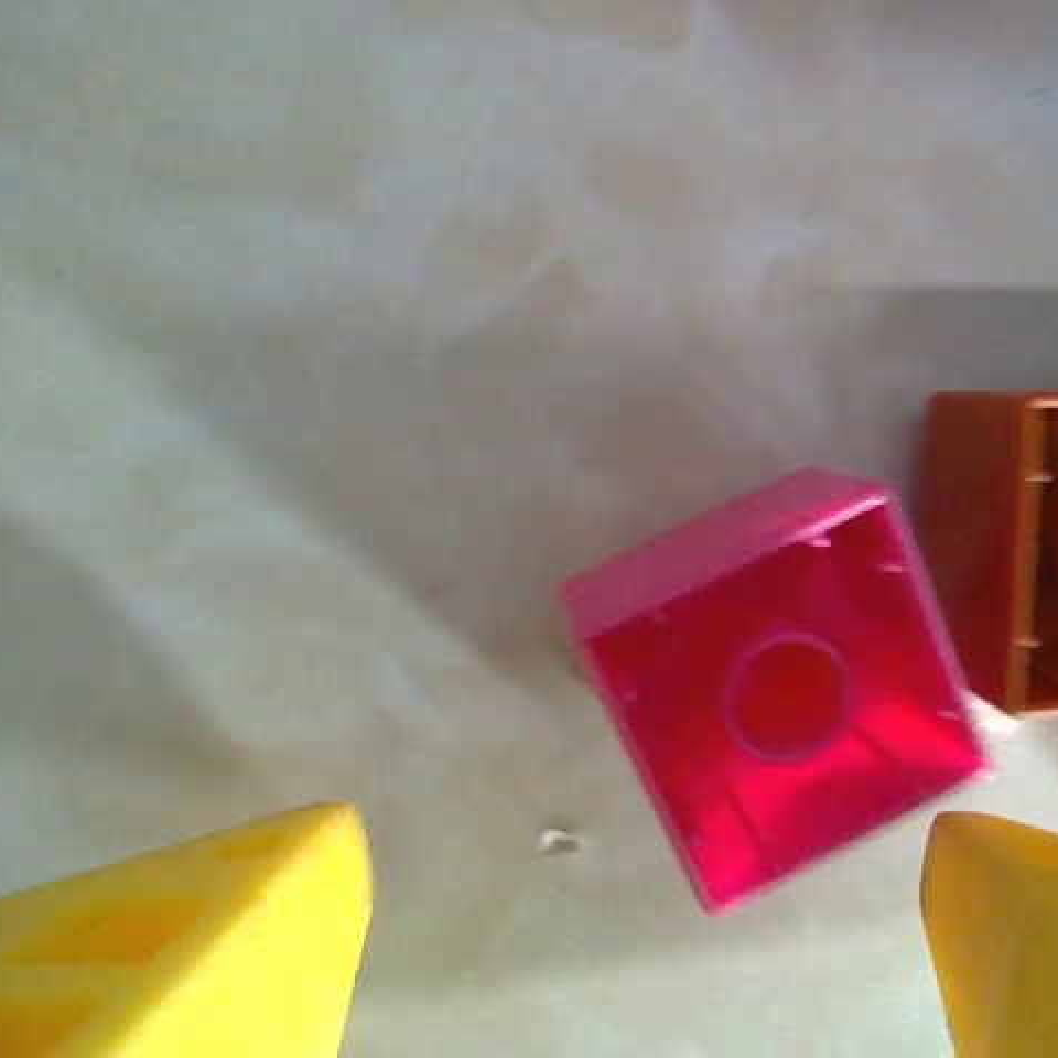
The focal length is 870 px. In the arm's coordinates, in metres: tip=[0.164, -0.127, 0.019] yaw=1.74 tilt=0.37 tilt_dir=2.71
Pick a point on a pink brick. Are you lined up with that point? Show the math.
Pink brick: pixel (770, 655)
Going straight down, the gripper lands at: (628, 808)
Offset right in the image ~ 0.013 m
Offset up in the image ~ 0.022 m
Image right, in the arm's axes = (cos(yaw), sin(yaw)) = (cos(1.74), sin(1.74)) = (-0.168, 0.986)
Image up, in the arm's axes = (-sin(yaw), cos(yaw)) = (-0.986, -0.168)
Move = offset right * image right + offset up * image up = 0.013 * (-0.168, 0.986) + 0.022 * (-0.986, -0.168) = (-0.024, 0.009) m
New position = tip + move = (0.164, -0.127) + (-0.024, 0.009) = (0.140, -0.118) m
Distance to move = sqrt((-0.024)**2 + 0.009**2) = 0.026 m
Lined up (within 0.02 m)? 0.026 >= 0.02, so no
